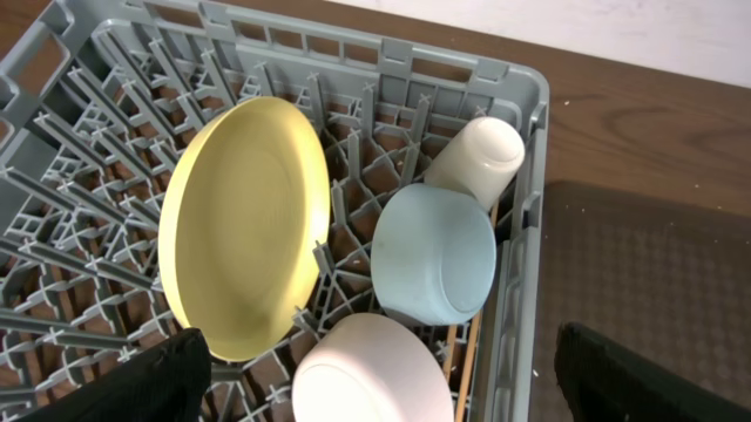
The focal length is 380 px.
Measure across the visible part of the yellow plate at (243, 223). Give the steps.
Physical size ~ 17.1 cm
Edges: (213, 353), (273, 97)
Size in pixels = sqrt((273 - 213)**2 + (353 - 97)**2) = 263 px
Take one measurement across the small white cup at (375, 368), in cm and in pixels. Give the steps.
Physical size ~ 9.7 cm
Edges: (298, 368), (439, 368)
Size in pixels = 439 - 298 = 141 px
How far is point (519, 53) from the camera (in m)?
0.51
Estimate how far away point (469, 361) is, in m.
0.33
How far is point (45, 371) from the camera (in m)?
0.33
